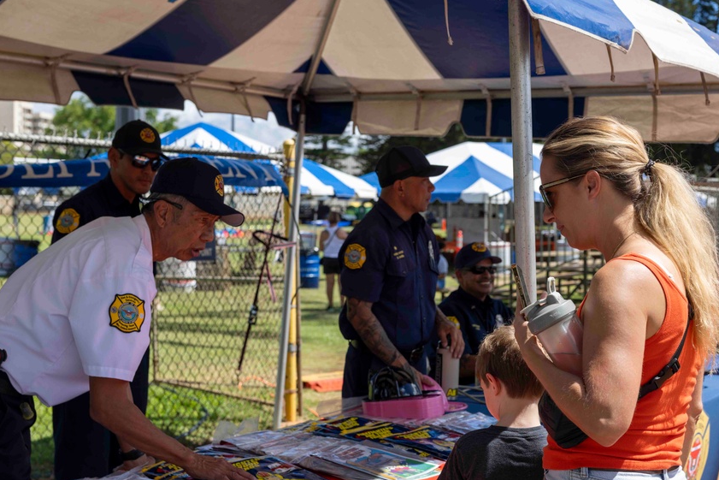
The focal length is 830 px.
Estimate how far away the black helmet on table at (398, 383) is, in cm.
326.4
